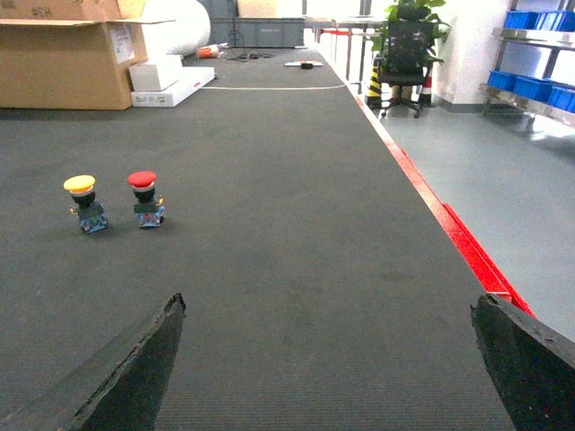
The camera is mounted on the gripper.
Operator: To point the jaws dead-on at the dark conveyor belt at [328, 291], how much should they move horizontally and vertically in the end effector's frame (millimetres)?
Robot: 28 mm to the right, 211 mm down
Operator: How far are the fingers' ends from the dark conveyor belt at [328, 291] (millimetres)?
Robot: roughly 328 mm
